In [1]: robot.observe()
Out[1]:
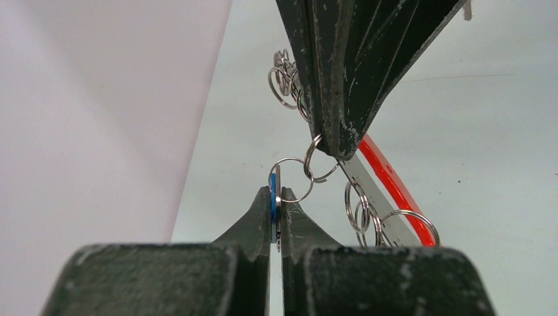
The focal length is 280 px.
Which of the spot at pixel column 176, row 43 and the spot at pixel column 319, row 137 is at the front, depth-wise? the spot at pixel column 319, row 137
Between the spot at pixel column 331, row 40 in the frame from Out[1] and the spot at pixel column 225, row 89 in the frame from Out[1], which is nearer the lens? the spot at pixel column 331, row 40 in the frame from Out[1]
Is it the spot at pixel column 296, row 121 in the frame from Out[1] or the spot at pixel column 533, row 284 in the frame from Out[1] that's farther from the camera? the spot at pixel column 296, row 121 in the frame from Out[1]
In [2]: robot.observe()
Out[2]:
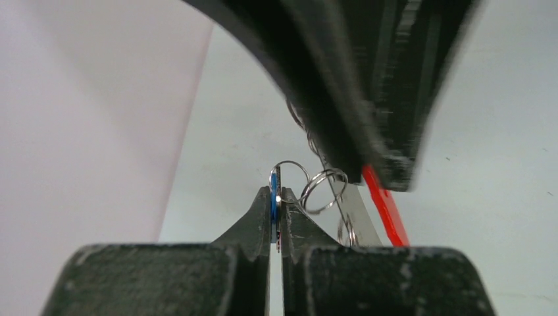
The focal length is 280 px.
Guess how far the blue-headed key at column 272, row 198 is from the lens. 0.121 m
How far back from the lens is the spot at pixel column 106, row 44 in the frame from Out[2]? 0.549 m
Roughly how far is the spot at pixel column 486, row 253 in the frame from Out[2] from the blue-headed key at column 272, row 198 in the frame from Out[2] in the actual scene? 0.280 m
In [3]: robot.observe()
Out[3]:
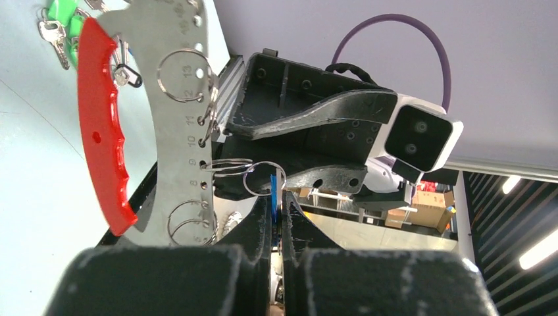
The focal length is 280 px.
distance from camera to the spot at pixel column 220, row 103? 0.690 m
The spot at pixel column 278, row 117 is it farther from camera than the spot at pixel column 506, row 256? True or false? false
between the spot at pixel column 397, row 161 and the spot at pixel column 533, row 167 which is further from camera the spot at pixel column 533, row 167
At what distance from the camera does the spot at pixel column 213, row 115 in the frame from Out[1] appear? 0.675 m
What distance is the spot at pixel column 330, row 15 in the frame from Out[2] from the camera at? 0.081 m
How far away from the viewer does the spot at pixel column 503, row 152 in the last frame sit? 0.799 m
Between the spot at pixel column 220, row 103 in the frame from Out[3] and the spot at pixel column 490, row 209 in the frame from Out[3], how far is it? 4.378 m
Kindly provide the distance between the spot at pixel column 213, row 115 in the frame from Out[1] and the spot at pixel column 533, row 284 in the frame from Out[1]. 0.614 m
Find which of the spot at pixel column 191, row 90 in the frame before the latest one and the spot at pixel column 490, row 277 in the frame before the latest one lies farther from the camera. the spot at pixel column 191, row 90 in the frame before the latest one
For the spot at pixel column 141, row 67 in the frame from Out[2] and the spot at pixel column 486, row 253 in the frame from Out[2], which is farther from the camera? the spot at pixel column 141, row 67 in the frame from Out[2]
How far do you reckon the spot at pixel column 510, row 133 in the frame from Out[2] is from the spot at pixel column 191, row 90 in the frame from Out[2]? 0.627 m
